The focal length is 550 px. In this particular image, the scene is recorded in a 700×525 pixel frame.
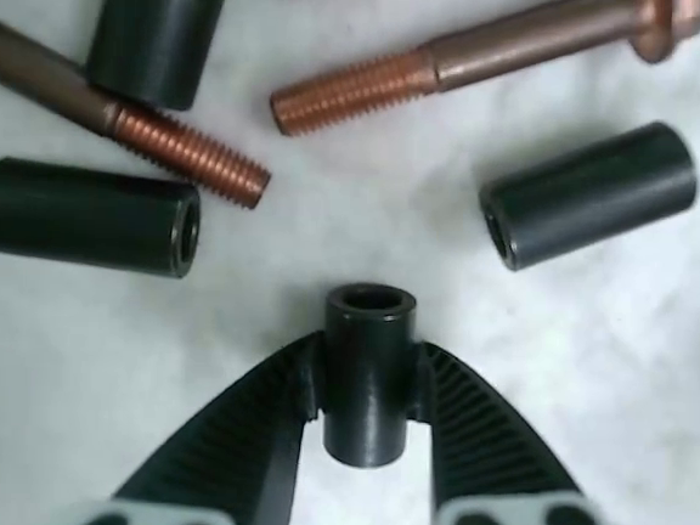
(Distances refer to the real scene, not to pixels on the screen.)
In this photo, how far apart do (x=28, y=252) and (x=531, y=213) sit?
109 mm

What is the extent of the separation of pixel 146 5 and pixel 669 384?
5.96 inches

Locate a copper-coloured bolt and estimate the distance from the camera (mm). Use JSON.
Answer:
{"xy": [495, 51], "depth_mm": 110}

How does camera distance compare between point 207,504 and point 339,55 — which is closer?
point 207,504

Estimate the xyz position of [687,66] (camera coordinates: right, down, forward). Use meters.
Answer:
(0.074, -0.043, 0.118)

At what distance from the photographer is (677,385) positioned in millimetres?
143

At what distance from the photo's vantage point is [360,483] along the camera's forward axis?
158 millimetres

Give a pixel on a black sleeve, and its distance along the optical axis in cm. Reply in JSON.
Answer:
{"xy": [367, 398], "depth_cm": 12.3}

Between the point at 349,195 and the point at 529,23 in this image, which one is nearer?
the point at 529,23

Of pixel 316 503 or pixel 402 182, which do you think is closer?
pixel 402 182

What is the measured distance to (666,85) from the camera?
0.392 feet

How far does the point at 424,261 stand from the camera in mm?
135

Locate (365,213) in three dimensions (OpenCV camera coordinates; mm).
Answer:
(4, -12, 131)

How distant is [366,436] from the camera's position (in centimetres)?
12.6

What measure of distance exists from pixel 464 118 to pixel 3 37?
9.6 centimetres

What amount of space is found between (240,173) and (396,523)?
0.11 metres

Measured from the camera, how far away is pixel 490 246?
0.437 feet

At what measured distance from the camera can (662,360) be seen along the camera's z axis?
0.463ft

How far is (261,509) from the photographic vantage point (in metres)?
0.09
